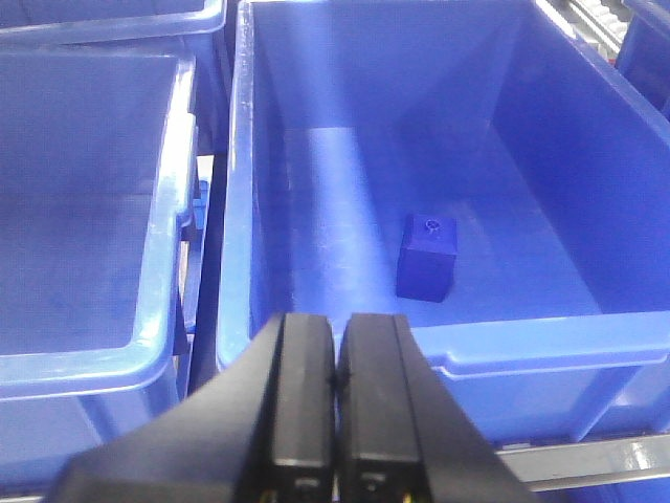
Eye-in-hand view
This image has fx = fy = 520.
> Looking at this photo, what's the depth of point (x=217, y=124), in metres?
Approximately 0.573 metres.
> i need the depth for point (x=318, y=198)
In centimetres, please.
Approximately 59.1 centimetres.
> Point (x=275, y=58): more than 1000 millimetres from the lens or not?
No.
